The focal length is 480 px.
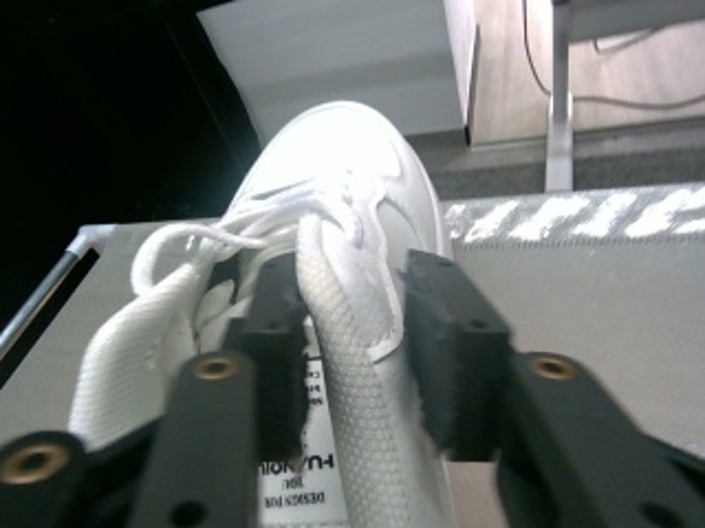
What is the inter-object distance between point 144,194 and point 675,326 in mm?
1410

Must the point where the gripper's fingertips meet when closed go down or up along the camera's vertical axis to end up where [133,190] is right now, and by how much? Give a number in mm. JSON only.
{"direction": "up", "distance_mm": 219}

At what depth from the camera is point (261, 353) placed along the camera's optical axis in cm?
7.7

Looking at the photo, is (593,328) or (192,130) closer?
(593,328)

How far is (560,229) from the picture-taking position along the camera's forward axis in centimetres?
21.2

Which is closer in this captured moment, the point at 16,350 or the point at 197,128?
the point at 16,350

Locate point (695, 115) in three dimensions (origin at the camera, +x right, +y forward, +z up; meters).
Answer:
(0.977, 1.445, 0.427)

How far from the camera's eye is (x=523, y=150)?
154.0cm

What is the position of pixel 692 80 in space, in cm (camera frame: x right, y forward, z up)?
(104.2, 155.1, 56.6)

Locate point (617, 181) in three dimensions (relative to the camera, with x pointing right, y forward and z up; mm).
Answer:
(716, 1353, 224)

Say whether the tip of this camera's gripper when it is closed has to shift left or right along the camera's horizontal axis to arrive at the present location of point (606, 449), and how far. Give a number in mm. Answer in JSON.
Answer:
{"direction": "right", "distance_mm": 29}

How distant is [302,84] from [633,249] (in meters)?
1.553

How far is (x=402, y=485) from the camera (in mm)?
82

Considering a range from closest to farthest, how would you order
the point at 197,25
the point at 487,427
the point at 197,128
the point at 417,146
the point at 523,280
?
the point at 487,427, the point at 523,280, the point at 197,128, the point at 197,25, the point at 417,146

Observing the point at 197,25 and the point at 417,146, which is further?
the point at 417,146

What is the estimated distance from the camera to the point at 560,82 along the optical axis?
1.448m

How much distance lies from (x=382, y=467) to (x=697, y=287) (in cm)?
15.5

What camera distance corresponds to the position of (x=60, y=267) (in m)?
0.309

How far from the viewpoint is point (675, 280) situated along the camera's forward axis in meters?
0.184

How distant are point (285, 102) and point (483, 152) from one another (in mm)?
695

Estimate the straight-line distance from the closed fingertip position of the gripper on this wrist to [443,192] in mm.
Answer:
1448

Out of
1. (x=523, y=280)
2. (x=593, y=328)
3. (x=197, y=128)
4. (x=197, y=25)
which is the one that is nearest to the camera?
(x=593, y=328)

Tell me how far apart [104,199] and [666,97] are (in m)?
1.686

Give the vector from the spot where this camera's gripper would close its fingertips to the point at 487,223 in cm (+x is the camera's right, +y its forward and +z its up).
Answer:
(6.2, 11.2, 2.5)

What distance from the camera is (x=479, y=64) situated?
6.469 feet

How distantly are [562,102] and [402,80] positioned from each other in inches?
19.16

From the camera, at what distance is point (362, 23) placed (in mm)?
1411
